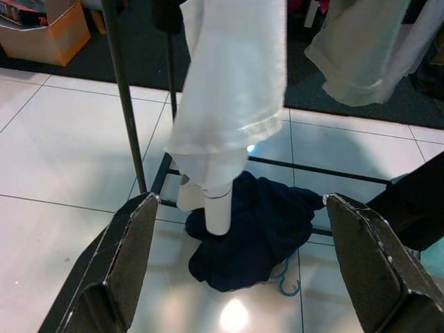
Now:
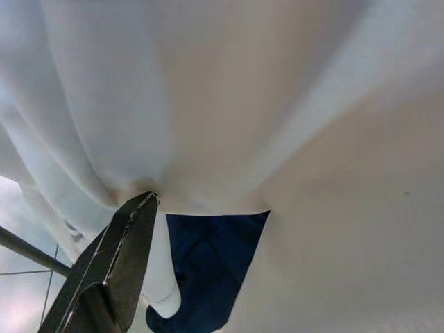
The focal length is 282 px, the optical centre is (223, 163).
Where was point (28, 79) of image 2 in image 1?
out of view
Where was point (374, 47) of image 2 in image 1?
out of view
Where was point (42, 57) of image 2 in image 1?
out of view
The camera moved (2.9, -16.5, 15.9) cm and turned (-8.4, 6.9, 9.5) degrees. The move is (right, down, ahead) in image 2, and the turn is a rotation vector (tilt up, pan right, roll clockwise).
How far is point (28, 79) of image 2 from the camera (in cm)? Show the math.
In image 1: out of view, so can't triangulate
Depth by eye ≈ 6.8 cm
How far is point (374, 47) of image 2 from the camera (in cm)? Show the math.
In image 1: out of view, so can't triangulate
Depth by eye ≈ 7.0 cm
